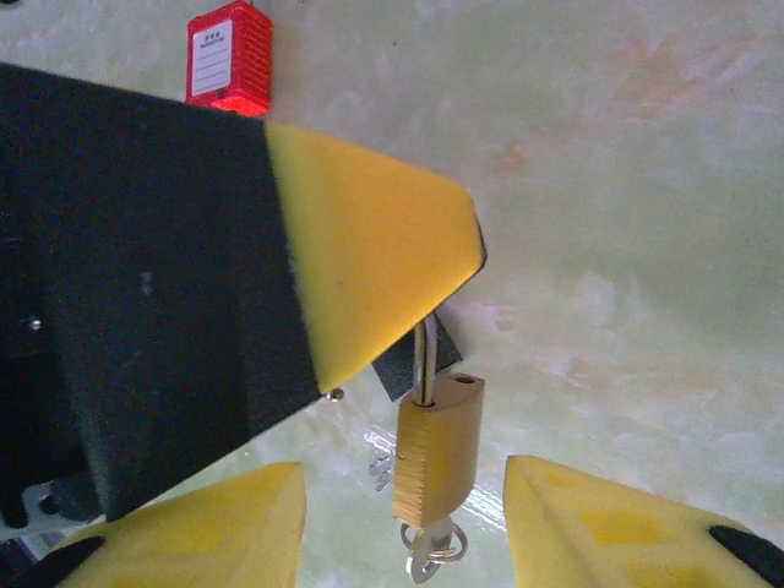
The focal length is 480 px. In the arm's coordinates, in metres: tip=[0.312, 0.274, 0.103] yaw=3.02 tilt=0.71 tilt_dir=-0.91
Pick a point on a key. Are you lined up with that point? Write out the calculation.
Key: at (429, 551)
Spot straight below the gripper: (404, 481)
Error right in the picture ≈ 0.002 m
Error up in the picture ≈ -0.016 m
Picture right, in the arm's axes = (cos(yaw), sin(yaw)) = (cos(3.02), sin(3.02)) = (-0.993, 0.121)
Picture up, in the arm's axes = (-sin(yaw), cos(yaw)) = (-0.121, -0.993)
Move = error right · picture right + error up · picture up = 0.002 · (-0.993, 0.121) + (-0.016) · (-0.121, -0.993) = (0.000, 0.016) m
New position = tip + move = (0.312, 0.274) + (0.000, 0.016) = (0.312, 0.290) m
Distance to move = √(0.000² + 0.016²) = 0.016 m
Lined up (within 0.02 m)? 0.016 < 0.02, so yes
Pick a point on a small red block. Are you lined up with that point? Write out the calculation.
Small red block: at (229, 56)
Spot straight below the gripper: (404, 481)
Error right in the picture ≈ -0.122 m
Error up in the picture ≈ 0.152 m
Picture right, in the arm's axes = (cos(yaw), sin(yaw)) = (cos(3.02), sin(3.02)) = (-0.993, 0.121)
Picture up, in the arm's axes = (-sin(yaw), cos(yaw)) = (-0.121, -0.993)
Move = error right · picture right + error up · picture up = -0.122 · (-0.993, 0.121) + 0.152 · (-0.121, -0.993) = (0.103, -0.166) m
New position = tip + move = (0.312, 0.274) + (0.103, -0.166) = (0.415, 0.108) m
Distance to move = √(0.103² + (-0.166)²) = 0.195 m
Lined up (within 0.02 m)? 0.195 ≥ 0.02, so no
